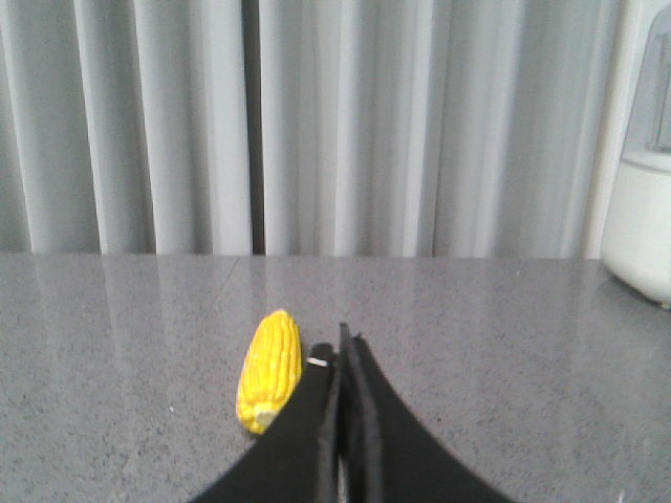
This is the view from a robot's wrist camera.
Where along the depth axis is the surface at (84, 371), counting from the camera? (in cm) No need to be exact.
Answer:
about 49 centimetres
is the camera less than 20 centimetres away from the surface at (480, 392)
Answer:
nope
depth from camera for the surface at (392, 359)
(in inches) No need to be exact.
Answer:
about 20 inches
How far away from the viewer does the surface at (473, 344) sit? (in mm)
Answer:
about 546 millimetres
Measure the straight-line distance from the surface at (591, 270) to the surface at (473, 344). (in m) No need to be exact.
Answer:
about 0.33 metres
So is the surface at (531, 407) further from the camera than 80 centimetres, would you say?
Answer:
nope
